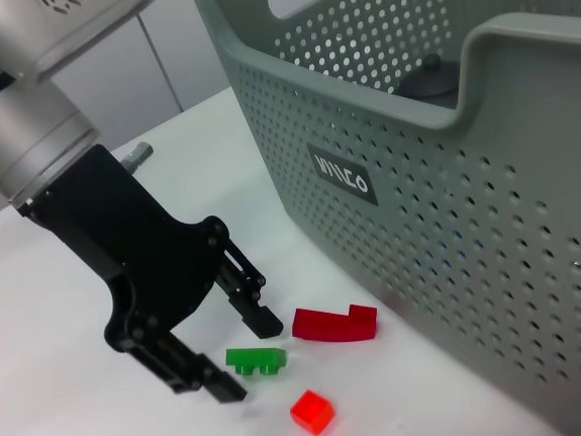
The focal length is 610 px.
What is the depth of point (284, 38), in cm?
44.4
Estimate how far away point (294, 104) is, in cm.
30.4
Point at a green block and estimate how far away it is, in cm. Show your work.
Location: (270, 359)
Opposite edges: (226, 361), (285, 361)
Span in the image = 285 − 226 = 59 px
Real span ≈ 3.3 cm
Distance from the camera = focal length × real span ÷ span in the image = 610 × 3.3 ÷ 59 = 34.1 cm
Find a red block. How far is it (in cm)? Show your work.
Location: (312, 325)
Opposite edges: (293, 323), (375, 323)
Span in the image = 375 − 293 = 82 px
Real span ≈ 4.7 cm
Distance from the camera = focal length × real span ÷ span in the image = 610 × 4.7 ÷ 82 = 35.0 cm
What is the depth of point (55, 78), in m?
0.771
